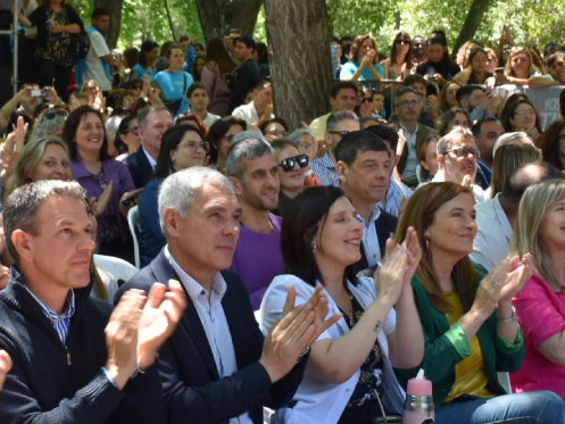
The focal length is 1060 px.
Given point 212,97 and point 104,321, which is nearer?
point 104,321

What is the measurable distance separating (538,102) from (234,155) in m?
6.94

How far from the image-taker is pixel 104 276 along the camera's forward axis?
5.01 meters

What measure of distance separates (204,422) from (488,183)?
16.8 feet

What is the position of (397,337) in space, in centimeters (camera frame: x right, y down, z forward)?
(45, 49, 418)

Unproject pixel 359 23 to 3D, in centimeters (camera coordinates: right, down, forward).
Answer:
(184, -450, 2562)

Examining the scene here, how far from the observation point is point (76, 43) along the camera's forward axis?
1267cm

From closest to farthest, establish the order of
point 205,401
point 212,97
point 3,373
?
point 3,373
point 205,401
point 212,97

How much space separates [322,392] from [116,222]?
11.0 feet

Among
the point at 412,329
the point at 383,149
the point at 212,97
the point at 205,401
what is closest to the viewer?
the point at 205,401

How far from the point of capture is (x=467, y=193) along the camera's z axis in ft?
15.4

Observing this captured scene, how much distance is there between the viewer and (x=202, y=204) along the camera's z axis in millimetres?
3891

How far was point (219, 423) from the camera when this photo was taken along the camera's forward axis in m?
3.62

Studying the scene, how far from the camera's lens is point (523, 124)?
9.57 meters

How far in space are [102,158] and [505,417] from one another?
12.7 ft

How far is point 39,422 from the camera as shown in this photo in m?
3.03

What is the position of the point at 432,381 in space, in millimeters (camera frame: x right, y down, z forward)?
(608, 686, 4320)

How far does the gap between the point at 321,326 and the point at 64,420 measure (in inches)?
39.7

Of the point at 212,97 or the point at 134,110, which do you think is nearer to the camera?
the point at 134,110

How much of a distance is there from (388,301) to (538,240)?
4.25 ft

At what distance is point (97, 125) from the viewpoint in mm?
7185

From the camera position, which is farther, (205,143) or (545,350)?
(205,143)

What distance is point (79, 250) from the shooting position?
3.35 m
